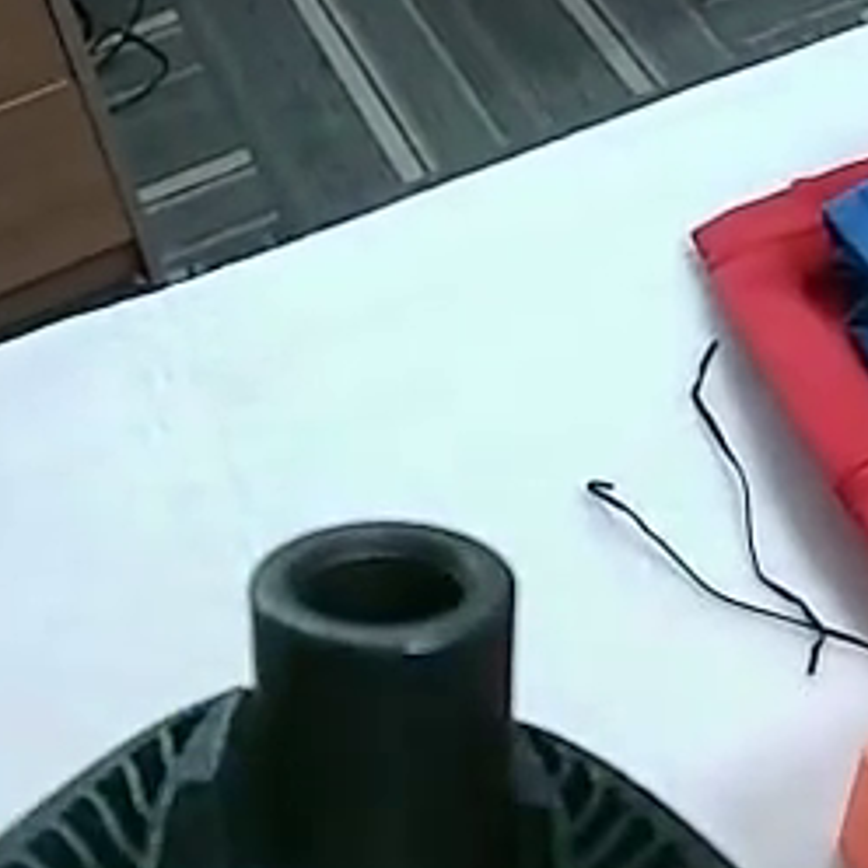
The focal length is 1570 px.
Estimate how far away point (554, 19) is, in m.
1.413
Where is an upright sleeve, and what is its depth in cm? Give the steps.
Pixel: (386, 705)
Edges: (247, 782), (516, 788)
Span in the image = sqrt((516 - 247)**2 + (788 - 782)**2) = 269 px
Actual span ~ 2.2 cm
Distance = focal length * actual span / span in the image = 1570 * 2.2 / 269 = 12.8 cm
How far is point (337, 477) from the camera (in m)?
0.404
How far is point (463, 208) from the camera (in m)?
0.447
